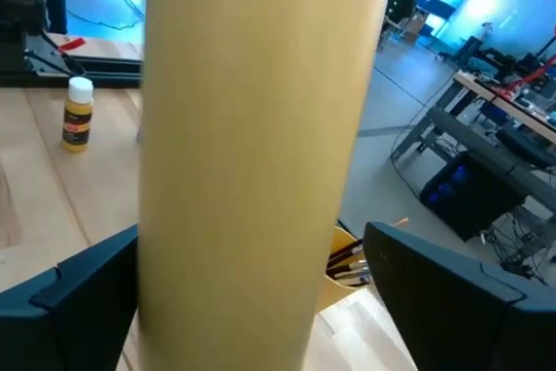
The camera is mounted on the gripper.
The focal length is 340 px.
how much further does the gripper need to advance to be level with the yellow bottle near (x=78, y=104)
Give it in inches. Roughly 12.6in
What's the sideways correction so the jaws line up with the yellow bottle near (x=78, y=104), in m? 0.202m to the left
